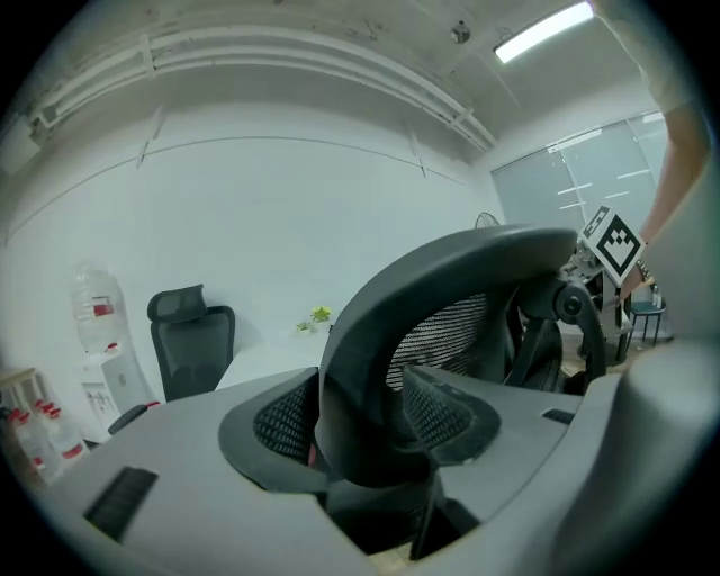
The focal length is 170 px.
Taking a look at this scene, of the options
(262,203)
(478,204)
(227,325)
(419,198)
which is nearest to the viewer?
(227,325)

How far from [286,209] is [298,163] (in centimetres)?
43.3

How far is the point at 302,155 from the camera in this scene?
1.168 metres

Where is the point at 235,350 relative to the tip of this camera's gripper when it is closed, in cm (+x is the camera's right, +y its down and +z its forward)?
(-75.7, 34.0, 73.7)

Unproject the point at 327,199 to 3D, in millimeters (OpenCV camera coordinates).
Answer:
(-270, -646, 1237)

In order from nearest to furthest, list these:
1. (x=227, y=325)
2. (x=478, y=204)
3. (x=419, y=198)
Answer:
1. (x=227, y=325)
2. (x=419, y=198)
3. (x=478, y=204)

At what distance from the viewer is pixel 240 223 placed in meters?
0.945

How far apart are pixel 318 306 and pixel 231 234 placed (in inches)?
29.24

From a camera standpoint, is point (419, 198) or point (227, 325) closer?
point (227, 325)

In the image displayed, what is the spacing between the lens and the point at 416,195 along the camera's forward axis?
171.4 centimetres

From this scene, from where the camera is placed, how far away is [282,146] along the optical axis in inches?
43.29

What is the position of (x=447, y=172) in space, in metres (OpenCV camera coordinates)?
(1.221, -1.620, 2.123)

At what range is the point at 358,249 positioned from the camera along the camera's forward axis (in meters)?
1.319

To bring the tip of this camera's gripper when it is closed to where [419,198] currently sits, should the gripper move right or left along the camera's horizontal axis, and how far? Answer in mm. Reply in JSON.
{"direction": "right", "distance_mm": 598}

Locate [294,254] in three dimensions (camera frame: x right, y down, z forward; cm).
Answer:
(-45.7, -19.3, 109.4)

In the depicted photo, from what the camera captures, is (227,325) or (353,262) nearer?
(227,325)

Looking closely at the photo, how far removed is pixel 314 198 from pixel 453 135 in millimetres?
3407

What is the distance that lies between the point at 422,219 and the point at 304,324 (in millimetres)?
1509

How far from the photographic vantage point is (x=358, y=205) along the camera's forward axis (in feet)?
4.448

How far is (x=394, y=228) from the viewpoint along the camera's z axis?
1.507 m

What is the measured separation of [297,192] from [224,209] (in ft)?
1.698

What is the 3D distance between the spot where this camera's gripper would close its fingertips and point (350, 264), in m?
1.187

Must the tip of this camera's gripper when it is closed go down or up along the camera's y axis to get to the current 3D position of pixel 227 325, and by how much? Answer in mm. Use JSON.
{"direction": "down", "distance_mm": 168}

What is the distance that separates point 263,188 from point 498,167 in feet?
11.359

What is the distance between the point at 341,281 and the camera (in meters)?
1.233

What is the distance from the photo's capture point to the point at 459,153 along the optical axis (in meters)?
2.474

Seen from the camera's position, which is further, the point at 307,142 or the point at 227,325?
the point at 307,142
